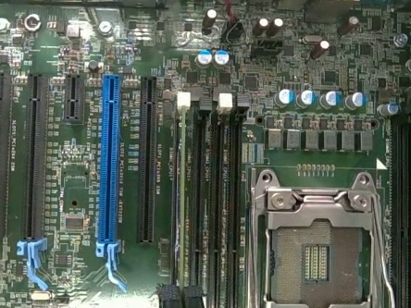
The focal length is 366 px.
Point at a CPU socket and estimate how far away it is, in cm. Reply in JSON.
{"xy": [316, 254], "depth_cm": 20.2}
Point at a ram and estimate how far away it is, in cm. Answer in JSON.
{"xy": [182, 195], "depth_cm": 19.7}
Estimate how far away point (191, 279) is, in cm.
20.0
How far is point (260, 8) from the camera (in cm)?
20.8
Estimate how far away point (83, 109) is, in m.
0.205
